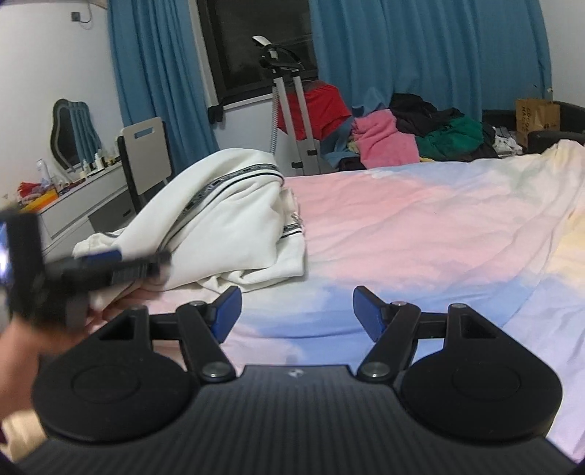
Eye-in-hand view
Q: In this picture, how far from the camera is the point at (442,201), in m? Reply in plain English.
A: 0.398 m or so.
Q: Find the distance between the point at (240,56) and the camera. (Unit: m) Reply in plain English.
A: About 1.654 m.
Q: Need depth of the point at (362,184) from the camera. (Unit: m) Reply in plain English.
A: The depth is 0.505 m.
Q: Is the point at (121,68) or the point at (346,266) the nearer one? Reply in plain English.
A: The point at (346,266).
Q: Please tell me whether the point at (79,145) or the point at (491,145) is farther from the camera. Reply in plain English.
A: The point at (79,145) is more distant.
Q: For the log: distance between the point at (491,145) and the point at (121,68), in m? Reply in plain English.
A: roughly 2.567 m
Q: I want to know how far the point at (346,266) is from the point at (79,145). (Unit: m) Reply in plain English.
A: That's roughly 2.128 m.
